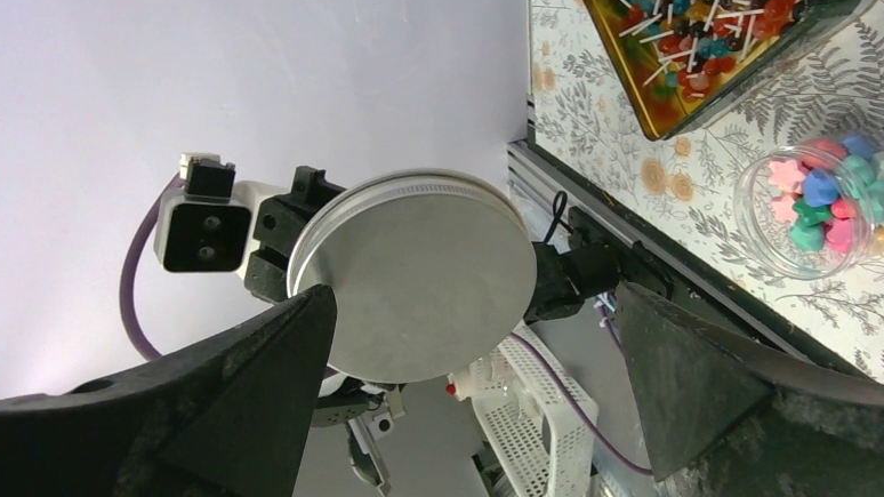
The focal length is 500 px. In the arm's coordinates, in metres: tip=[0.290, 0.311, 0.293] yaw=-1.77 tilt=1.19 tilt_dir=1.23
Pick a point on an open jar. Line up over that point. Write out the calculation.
Open jar: pixel (752, 217)
Where the gripper would land: right of the image
Gap right in the image ≈ -0.106 m
Gap up in the image ≈ -0.155 m
Image right, in the arm's axes = (cos(yaw), sin(yaw)) = (cos(-1.77), sin(-1.77)) = (-0.198, -0.980)
Image up, in the arm's axes = (-sin(yaw), cos(yaw)) = (0.980, -0.198)
Move = gap right × image right + gap up × image up = -0.106 × (-0.198, -0.980) + (-0.155) × (0.980, -0.198) = (-0.131, 0.135) m
Target = tip + move = (0.290, 0.311) + (-0.131, 0.135) = (0.159, 0.446) m
Length of the move = √((-0.131)² + 0.135²) = 0.188 m
Lined up already (within 0.02 m)? 0.188 ≥ 0.02, so no
